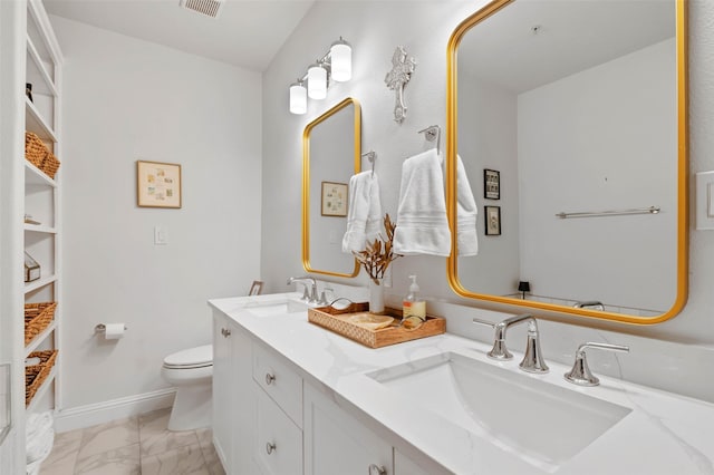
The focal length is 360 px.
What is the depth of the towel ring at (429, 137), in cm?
124.8
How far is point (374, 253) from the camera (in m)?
1.360
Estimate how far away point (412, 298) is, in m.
1.189
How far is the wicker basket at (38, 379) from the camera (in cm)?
161.9
